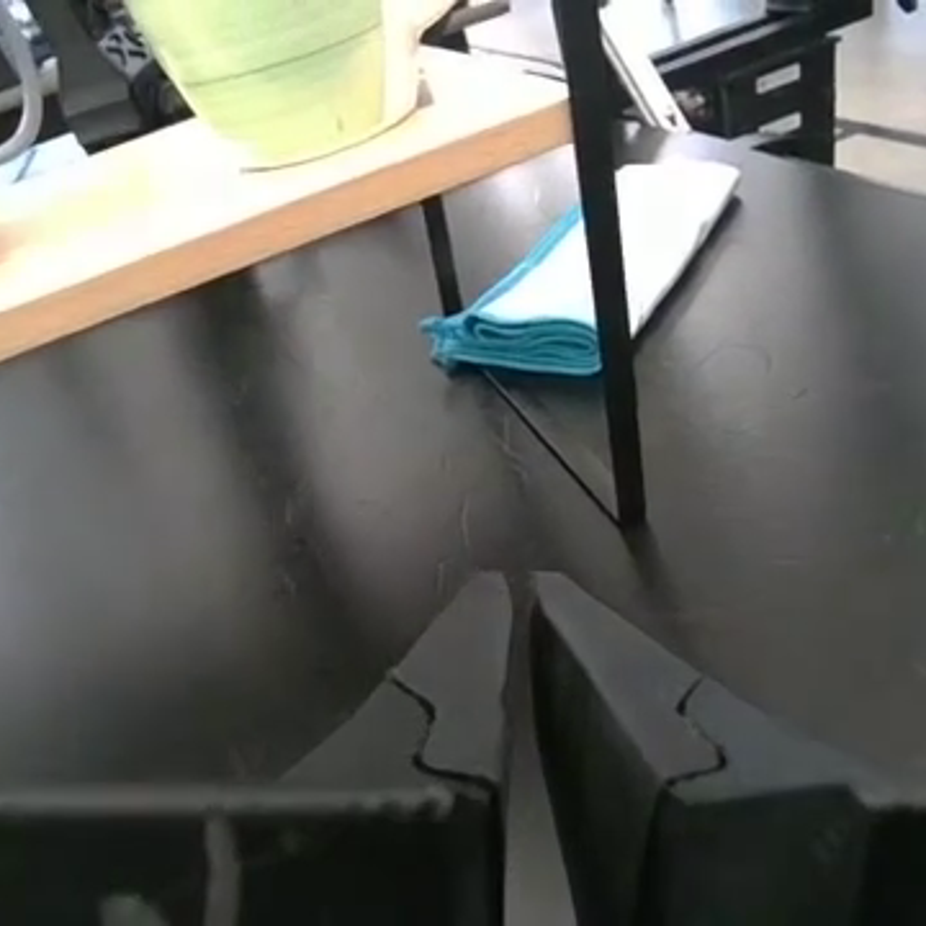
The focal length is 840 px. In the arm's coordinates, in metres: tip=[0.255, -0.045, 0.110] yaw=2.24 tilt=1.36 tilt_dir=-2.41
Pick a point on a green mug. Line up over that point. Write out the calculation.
Green mug: pixel (271, 65)
Going straight down, the gripper lands: below the image
Error right in the image ~ -0.041 m
Error up in the image ~ 0.160 m
Image right, in the arm's axes = (cos(yaw), sin(yaw)) = (cos(2.24), sin(2.24)) = (-0.620, 0.784)
Image up, in the arm's axes = (-sin(yaw), cos(yaw)) = (-0.784, -0.620)
Move = error right * image right + error up * image up = -0.041 * (-0.620, 0.784) + 0.160 * (-0.784, -0.620) = (-0.100, -0.131) m
New position = tip + move = (0.255, -0.045) + (-0.100, -0.131) = (0.155, -0.176) m
Length of the move = sqrt((-0.100)**2 + (-0.131)**2) = 0.165 m
Lined up before moving (within 0.02 m)? 0.165 >= 0.02, so no
